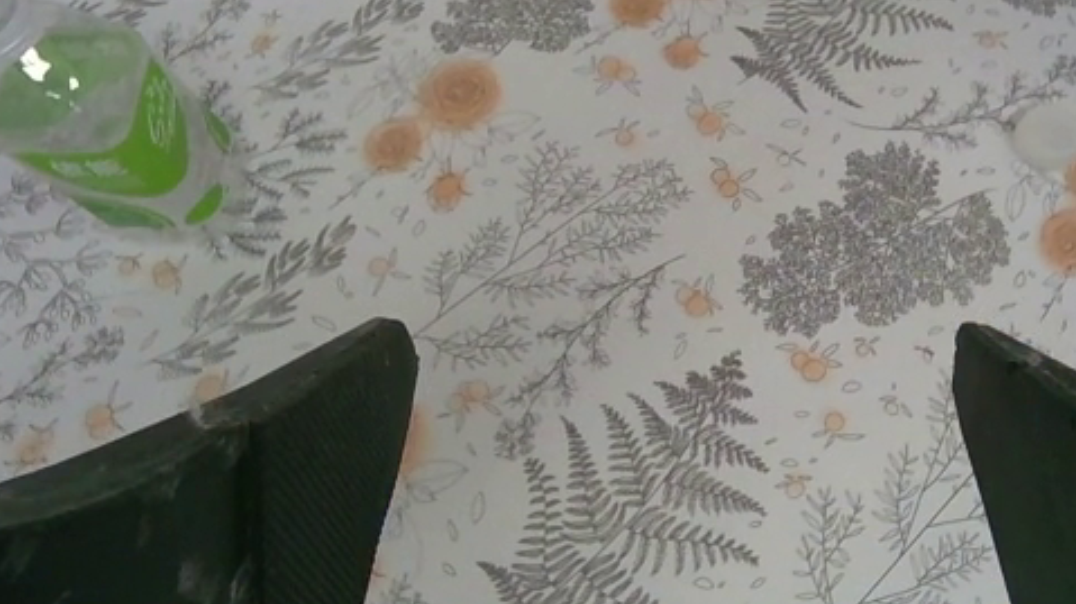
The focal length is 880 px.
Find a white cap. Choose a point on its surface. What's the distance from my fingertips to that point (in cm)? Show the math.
Where the fingertips would meet: pixel (679, 337), depth: about 14.9 cm
White cap: pixel (1047, 135), depth: about 44.2 cm
Forward = object depth - fingertip depth = 44.2 - 14.9 = 29.3 cm
Right of the fingertips: about 18.8 cm
Down from the fingertips: about -6.4 cm
Straight-line distance = sqrt(forward^2 + right^2 + down^2) = sqrt(29.3^2 + 18.8^2 + (-6.4)^2) = 35.4 cm
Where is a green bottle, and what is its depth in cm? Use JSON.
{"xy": [86, 113], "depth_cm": 31.8}
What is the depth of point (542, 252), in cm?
41.5
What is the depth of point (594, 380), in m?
0.392
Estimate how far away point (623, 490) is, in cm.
37.3
